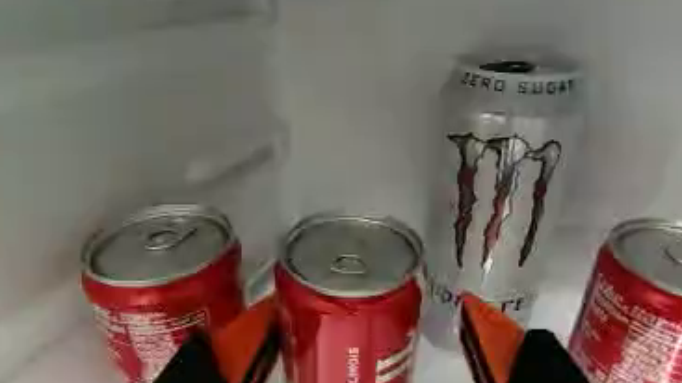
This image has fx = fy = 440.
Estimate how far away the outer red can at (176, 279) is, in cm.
15.2
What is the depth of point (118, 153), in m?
0.184
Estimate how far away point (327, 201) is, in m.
0.308
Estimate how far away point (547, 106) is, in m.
0.180
